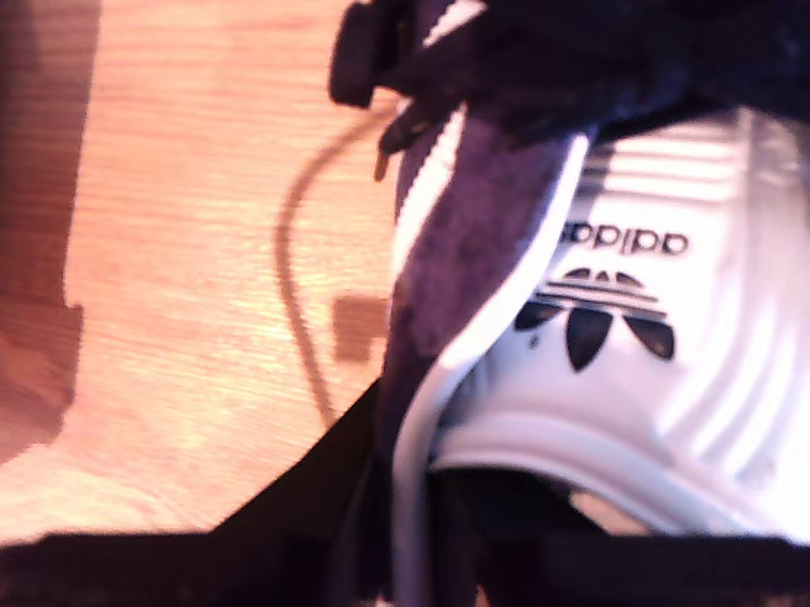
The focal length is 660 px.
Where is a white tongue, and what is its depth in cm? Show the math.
Location: (647, 346)
Edges: (640, 518), (677, 127)
Size in the image = sqrt((677 - 640)^2 + (518 - 127)^2) = 393 px
Actual size ≈ 4.8 cm
Distance = focal length * actual size / size in the image = 660 * 4.8 / 393 = 8.1 cm
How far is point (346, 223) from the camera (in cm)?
17.4
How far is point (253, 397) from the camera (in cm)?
18.5
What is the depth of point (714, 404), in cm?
7.9
